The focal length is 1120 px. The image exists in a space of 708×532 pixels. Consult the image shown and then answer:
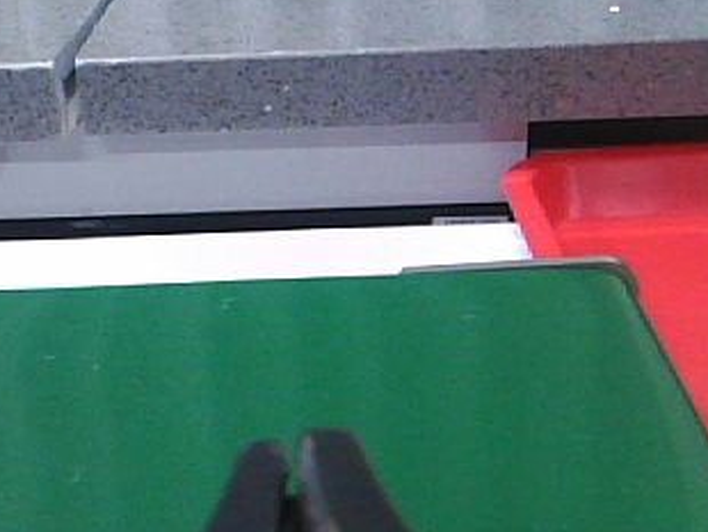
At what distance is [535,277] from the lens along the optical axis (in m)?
0.383

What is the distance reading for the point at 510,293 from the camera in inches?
14.75

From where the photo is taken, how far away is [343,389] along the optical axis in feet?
1.081

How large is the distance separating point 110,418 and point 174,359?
3.3cm

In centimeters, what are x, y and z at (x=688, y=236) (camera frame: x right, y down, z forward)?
(16.1, -1.5, 55.5)

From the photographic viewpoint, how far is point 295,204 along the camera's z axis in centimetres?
57.5

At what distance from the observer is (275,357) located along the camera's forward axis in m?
0.344

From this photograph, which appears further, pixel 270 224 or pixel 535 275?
pixel 270 224

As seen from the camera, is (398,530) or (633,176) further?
(633,176)

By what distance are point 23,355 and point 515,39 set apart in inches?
11.36

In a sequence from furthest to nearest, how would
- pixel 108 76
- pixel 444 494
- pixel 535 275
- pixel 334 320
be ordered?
pixel 108 76, pixel 535 275, pixel 334 320, pixel 444 494

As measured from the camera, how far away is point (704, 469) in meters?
0.299

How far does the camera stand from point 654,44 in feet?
1.704

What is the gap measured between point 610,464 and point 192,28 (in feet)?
1.134

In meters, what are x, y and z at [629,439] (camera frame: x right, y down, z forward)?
(0.073, 0.046, 0.309)

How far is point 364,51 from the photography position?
20.47 inches

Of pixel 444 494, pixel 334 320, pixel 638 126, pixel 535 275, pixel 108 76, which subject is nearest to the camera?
pixel 444 494

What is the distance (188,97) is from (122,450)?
25.7cm

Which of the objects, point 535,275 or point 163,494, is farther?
point 535,275

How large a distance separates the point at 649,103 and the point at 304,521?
1.553 ft

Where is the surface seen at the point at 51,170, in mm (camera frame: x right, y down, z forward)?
(-152, -48, 557)

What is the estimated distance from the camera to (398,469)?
298mm

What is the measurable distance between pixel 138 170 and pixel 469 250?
0.556 ft
